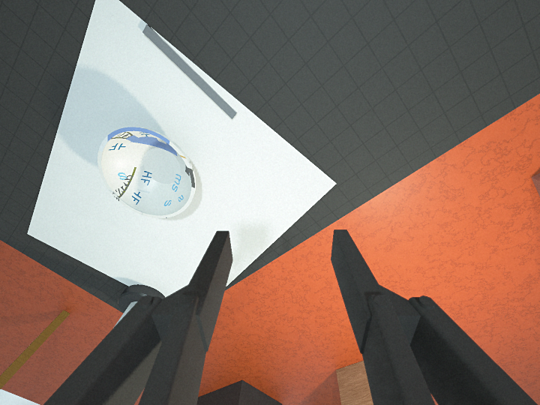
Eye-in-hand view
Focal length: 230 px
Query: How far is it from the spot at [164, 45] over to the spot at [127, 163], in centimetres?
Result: 14.8 cm.
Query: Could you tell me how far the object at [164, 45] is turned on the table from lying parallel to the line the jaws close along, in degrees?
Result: 46 degrees.
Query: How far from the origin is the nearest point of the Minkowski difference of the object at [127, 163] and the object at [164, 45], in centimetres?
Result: 6.5 cm.
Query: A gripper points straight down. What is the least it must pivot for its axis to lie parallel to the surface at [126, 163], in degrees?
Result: 45 degrees.
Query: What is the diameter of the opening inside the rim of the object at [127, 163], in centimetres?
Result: 10.9 cm.
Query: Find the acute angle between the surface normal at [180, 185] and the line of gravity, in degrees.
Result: 40 degrees.
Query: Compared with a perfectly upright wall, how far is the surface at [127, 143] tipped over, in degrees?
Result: 41 degrees.
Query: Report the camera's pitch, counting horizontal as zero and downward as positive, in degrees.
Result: 61 degrees.
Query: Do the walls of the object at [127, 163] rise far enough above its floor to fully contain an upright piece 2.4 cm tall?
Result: Yes.
